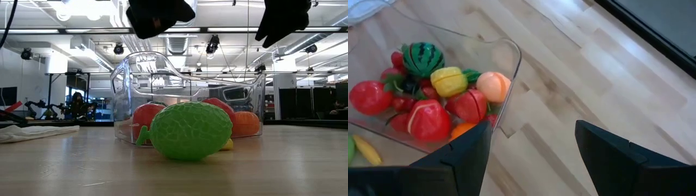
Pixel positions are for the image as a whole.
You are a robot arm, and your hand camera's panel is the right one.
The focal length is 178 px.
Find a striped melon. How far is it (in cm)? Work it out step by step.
Location: (423, 57)
Opposite edges: (420, 42), (425, 78)
Size in pixels = √((425 − 420)² + (78 − 42)²) = 36 px
True size ≈ 5.8 cm
Depth = focal length × true size ÷ size in pixels = 178 × 5.8 ÷ 36 = 28.7 cm
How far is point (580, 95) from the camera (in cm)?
32.8
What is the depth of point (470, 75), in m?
0.301
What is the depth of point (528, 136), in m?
0.295
